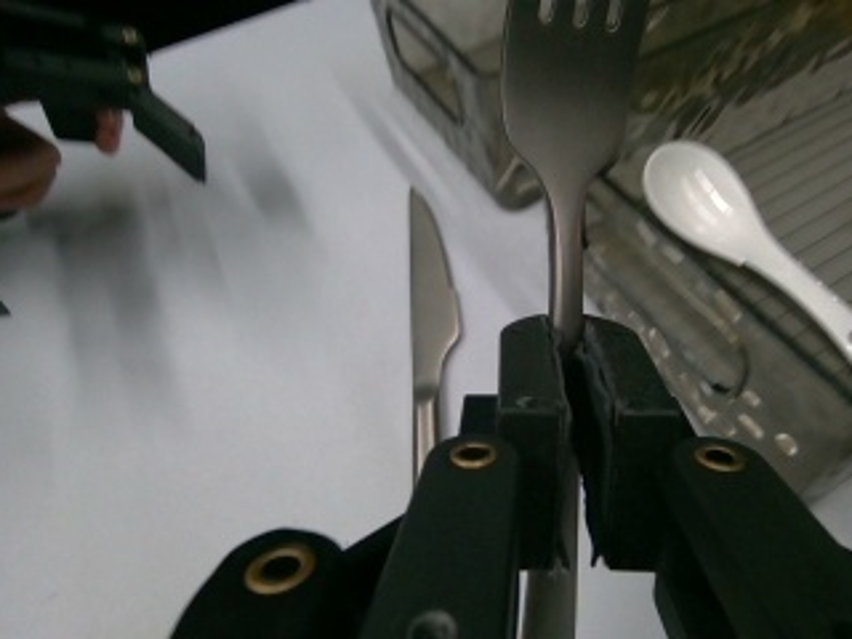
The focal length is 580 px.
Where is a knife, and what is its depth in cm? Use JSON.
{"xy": [437, 326], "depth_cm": 24.8}
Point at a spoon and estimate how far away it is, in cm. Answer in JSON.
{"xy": [698, 201], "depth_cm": 25.4}
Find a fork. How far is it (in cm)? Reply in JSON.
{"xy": [571, 41], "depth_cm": 8.0}
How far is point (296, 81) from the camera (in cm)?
38.5
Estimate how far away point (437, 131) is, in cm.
32.8
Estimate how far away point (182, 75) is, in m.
0.41
